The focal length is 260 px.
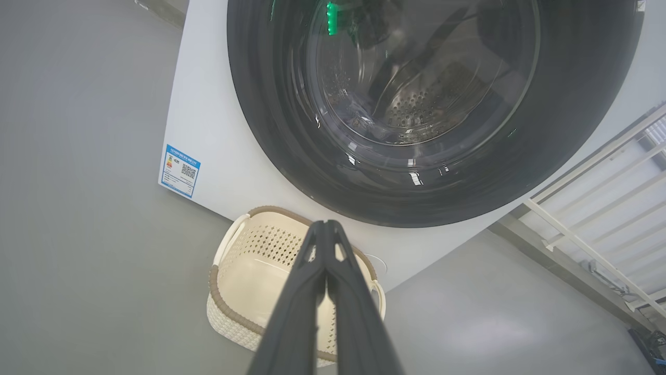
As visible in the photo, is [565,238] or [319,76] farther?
[565,238]

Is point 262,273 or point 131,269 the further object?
point 262,273

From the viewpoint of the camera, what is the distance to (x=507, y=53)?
1.025ft

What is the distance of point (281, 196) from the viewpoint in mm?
508

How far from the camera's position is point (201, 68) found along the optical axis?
37.5 centimetres

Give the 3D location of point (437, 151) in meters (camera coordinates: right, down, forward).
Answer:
(0.168, -0.083, 0.420)

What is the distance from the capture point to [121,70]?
0.718m

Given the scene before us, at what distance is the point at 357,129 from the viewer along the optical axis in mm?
418

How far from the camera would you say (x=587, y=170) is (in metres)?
1.327

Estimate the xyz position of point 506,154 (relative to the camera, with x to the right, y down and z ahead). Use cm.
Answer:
(24.8, -6.9, 36.6)

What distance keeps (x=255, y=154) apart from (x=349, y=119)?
7.16 inches

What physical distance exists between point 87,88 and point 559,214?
2.239 m

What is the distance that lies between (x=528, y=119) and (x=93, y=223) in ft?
2.368

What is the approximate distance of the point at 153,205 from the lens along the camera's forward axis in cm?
52.0

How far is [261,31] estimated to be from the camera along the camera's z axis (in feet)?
1.029

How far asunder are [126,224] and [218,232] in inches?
6.62

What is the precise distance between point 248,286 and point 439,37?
546mm

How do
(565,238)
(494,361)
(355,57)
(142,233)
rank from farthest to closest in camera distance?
(565,238), (494,361), (142,233), (355,57)

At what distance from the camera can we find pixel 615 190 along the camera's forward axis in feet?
4.422

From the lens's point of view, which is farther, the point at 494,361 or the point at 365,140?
the point at 494,361

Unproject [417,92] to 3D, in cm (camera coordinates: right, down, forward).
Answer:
(12.2, -16.1, 37.5)

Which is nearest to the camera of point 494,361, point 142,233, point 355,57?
point 355,57

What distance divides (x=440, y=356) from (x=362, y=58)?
741 mm
